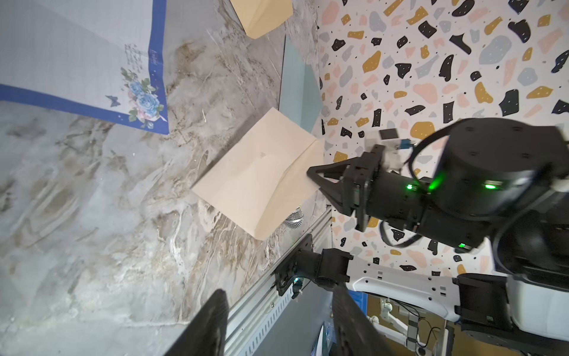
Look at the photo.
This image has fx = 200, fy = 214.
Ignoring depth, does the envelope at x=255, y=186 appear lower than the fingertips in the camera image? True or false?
false
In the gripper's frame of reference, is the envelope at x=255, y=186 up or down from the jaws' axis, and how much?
down by 0.051 meters
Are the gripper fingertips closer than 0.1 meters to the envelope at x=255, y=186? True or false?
false
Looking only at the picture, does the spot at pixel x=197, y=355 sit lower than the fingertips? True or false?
true
